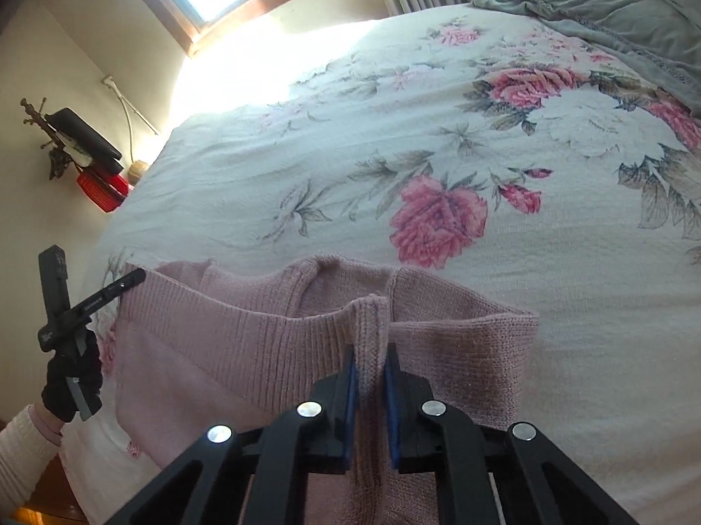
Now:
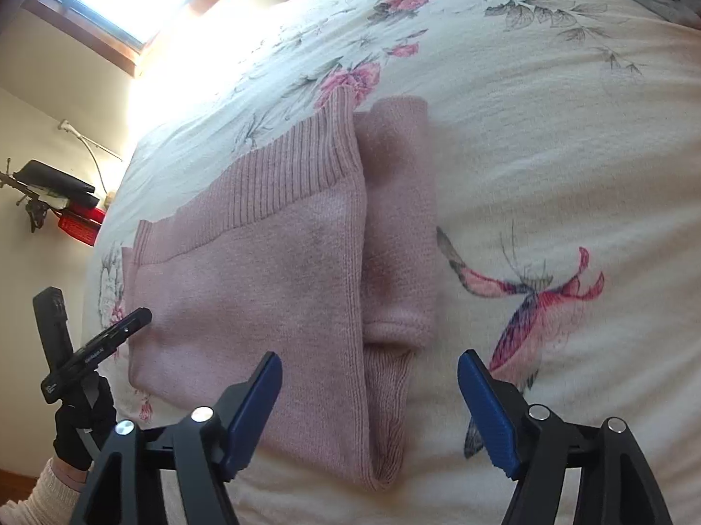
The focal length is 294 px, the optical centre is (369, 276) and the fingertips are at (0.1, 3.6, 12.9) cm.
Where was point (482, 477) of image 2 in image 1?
out of view
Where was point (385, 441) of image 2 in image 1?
out of view
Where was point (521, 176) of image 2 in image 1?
[593, 439]
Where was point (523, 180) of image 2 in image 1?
[593, 443]
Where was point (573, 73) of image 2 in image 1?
[683, 321]
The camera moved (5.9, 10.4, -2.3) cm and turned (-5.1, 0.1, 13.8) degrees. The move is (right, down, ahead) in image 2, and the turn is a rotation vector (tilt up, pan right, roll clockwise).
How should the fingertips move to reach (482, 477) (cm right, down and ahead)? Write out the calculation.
Same point in image 1: out of view, so can't triangulate
Depth by eye ≈ 12.7 cm
Right of the camera ≈ 6.3 cm
Down from the camera ≈ 11.3 cm
From the fingertips = (right, down, depth) - fingertips = (6.3, 11.3, 12.7) - (0.1, 3.6, 12.9) = (6.2, 7.7, -0.2) cm
Would the fingertips close on that exact spot? no
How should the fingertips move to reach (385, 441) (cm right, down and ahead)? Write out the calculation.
Same point in image 1: out of view, so can't triangulate
Depth by eye ≈ 15.5 cm
Right of the camera ≈ 0.9 cm
Down from the camera ≈ 9.8 cm
From the fingertips = (right, down, depth) - fingertips = (0.9, 9.8, 15.5) - (0.1, 3.6, 12.9) = (0.8, 6.2, 2.6) cm
Would the fingertips close on that exact spot? no
